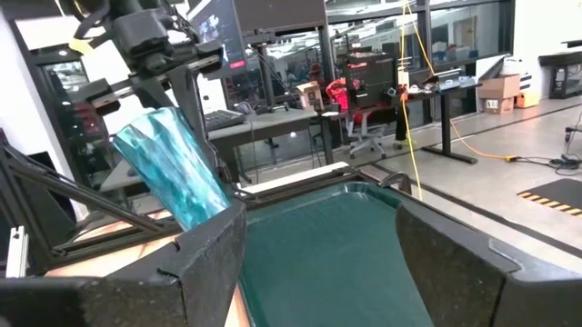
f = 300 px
Operator: I need to know which is nearer the camera, pixel [444, 205] or pixel [177, 187]. Answer in a sentence.
Robot: It's pixel [177, 187].
Operator: please estimate depth for pixel [137, 163]
Tell me briefly.
Robot: Looks like 0.34 m.
Operator: which one is more distant pixel [295, 19] or pixel [544, 210]
Tell me briefly.
Robot: Pixel [295, 19].
Operator: What's the 3D distance pixel [544, 210] to pixel [177, 187]? Answer in a sentence.
Robot: My estimate is 2.29 m.
Operator: please estimate depth for pixel [568, 259]
Tell me briefly.
Robot: Roughly 1.43 m from the viewpoint.
Operator: Given 0.025 m, is pixel [545, 305] nearer the camera than that? (Y/N)
Robot: N
